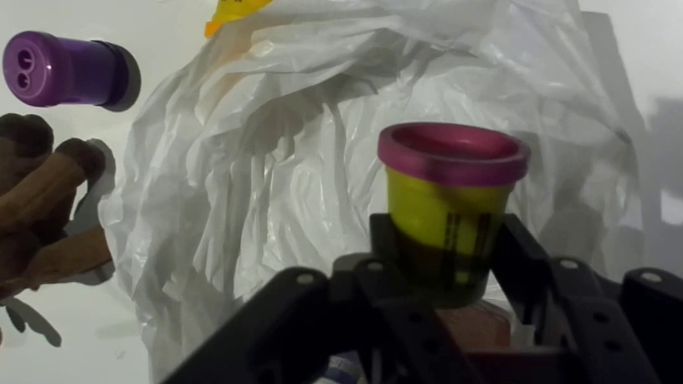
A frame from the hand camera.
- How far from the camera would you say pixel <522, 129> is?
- 23.3 cm
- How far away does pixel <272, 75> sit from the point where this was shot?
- 23.2 cm
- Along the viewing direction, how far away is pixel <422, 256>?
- 15.3 cm
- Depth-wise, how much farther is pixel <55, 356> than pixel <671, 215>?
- 17.9 cm
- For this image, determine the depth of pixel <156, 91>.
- 24.7 cm
